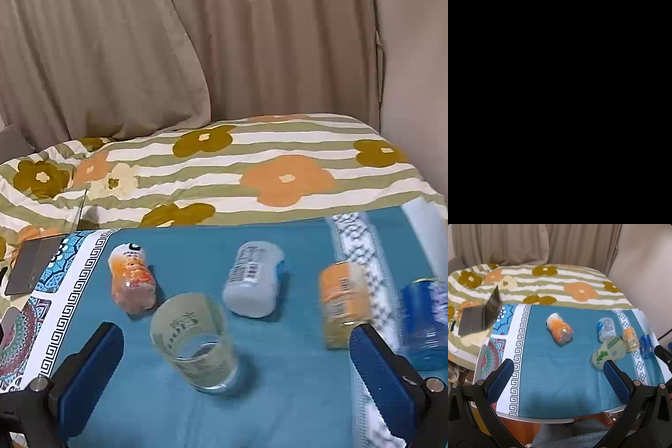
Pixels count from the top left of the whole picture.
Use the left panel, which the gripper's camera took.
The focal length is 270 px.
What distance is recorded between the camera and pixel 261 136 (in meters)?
1.070

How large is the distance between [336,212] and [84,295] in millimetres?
627

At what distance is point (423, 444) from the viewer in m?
0.036

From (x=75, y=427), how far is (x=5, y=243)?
115.1 cm

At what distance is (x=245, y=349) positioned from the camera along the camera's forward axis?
0.281 meters

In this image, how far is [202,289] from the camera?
0.359m

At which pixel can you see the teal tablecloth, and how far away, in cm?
(269, 429), 20.7 cm

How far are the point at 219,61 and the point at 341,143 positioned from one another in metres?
0.750

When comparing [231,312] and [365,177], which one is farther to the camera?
[365,177]

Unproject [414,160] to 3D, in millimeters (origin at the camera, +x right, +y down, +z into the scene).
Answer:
(825, -304, 952)

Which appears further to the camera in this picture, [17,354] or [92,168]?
[92,168]

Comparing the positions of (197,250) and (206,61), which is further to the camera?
(206,61)

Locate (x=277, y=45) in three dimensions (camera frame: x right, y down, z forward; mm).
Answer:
(255, -909, 1129)

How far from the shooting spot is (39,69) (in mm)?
1111

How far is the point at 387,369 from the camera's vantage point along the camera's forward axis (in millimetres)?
69

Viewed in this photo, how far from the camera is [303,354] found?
264 millimetres

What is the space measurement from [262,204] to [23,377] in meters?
0.709

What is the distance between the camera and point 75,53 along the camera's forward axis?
3.604 feet
